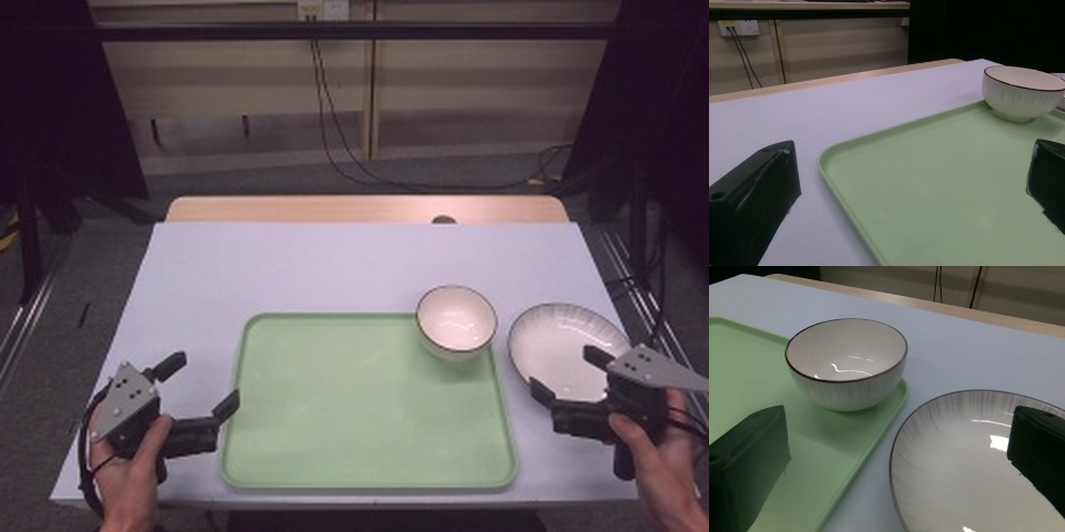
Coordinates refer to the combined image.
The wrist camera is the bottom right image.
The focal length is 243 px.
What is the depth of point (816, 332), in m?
0.26
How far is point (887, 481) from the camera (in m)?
0.20
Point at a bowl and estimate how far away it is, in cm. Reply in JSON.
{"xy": [847, 366], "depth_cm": 28.9}
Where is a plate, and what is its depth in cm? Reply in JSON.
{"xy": [970, 453], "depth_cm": 21.3}
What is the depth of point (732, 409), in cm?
25.5
